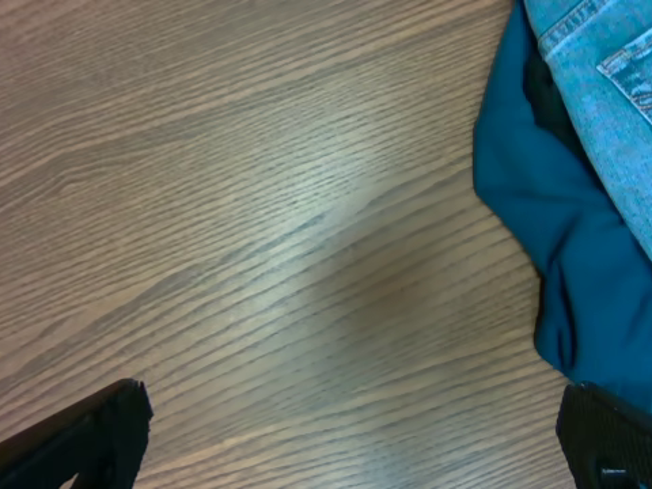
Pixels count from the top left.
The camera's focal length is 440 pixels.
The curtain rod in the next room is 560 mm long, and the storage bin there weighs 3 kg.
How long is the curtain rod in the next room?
560 mm
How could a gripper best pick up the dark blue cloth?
Pinch a raised fold and lift
depth of the point at (102, 438)
In m, please. Leave out the unit.
0.081
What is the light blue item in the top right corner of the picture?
A piece of denim
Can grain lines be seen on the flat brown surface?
Yes, grain lines run across the brown surface.
